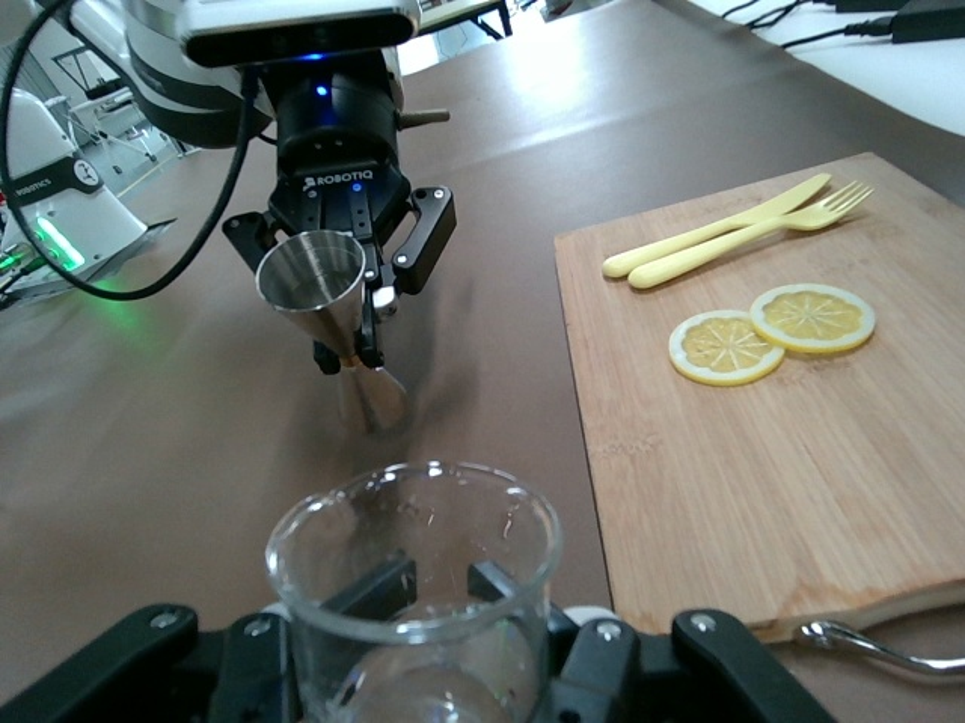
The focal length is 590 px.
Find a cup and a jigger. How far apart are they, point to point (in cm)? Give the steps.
Cup: pixel (410, 573), depth ≈ 14.3 cm
Jigger: pixel (309, 277), depth ≈ 26.3 cm
Gap across the image ≈ 10.9 cm
Depth gap = 26.3 − 14.3 = 12.0 cm
Straight-line distance = √(gap across the image² + depth gap²) = √(10.9² + 12.0²) = 16.2 cm
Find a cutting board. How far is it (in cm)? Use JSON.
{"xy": [792, 497], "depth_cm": 23.2}
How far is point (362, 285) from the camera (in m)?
0.260
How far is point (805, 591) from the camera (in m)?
0.203
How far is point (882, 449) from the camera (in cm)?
23.5
